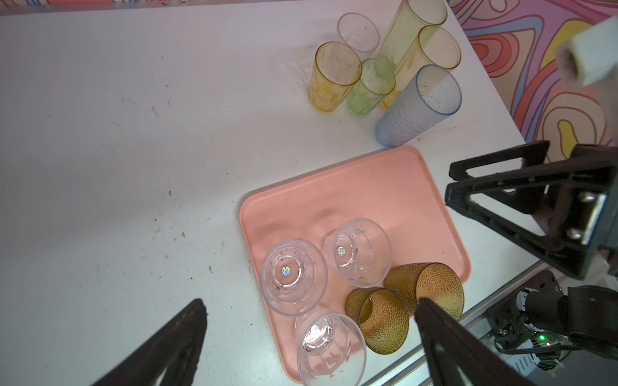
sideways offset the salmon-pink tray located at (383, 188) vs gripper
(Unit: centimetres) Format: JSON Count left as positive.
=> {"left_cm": -14.1}
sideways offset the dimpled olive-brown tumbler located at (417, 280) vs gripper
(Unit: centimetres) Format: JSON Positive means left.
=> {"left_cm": -13.9}
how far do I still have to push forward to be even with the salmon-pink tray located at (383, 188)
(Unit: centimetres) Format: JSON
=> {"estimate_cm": 31.2}
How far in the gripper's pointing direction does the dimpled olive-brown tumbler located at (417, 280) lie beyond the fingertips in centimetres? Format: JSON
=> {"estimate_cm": 13.9}
